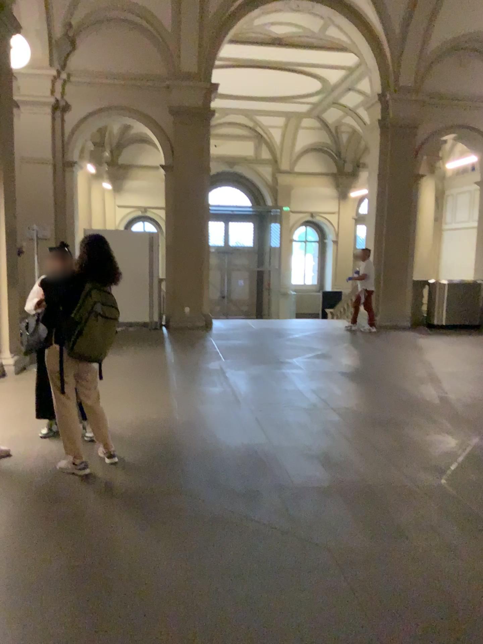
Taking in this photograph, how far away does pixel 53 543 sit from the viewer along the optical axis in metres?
2.77

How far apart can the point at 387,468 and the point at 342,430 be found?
0.83 meters

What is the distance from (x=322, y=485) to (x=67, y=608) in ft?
5.91

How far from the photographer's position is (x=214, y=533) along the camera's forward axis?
2.90 m

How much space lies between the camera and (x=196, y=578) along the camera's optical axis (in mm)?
2490

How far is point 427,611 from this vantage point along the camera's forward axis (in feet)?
7.54

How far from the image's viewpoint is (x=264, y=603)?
2326 mm

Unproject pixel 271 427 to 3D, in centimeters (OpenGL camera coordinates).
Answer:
(26, -94, -468)

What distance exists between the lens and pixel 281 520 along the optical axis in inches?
121

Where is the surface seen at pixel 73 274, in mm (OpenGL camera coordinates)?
(-1077, 291, -3395)

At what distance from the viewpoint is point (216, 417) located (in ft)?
16.1

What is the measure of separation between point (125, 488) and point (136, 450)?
66cm

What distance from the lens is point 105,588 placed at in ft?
7.91

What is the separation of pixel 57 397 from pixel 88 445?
0.67m

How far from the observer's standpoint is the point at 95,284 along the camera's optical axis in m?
3.43

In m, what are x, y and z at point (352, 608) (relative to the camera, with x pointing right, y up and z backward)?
(0.47, -1.25, -2.31)
